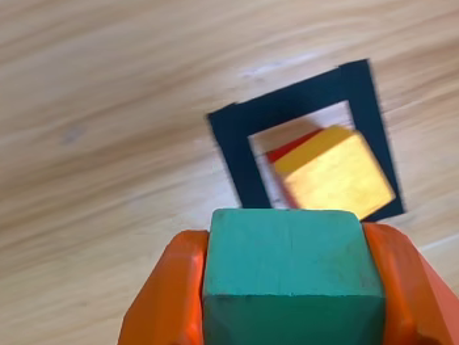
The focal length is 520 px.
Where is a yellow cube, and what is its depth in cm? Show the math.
Location: (333, 175)
Edge pixels: (290, 199), (373, 154)
Apparent size = sqrt((373 - 290)**2 + (199 - 154)**2) = 94 px
True size ~ 4.4 cm
Distance = focal length * true size / apparent size = 520 * 4.4 / 94 = 24.3 cm
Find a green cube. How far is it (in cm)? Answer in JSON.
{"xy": [290, 285], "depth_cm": 11.4}
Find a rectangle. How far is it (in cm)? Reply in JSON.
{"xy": [235, 142], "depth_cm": 31.1}
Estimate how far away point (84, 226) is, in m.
0.314
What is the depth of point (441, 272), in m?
0.354
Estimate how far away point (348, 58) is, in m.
0.305
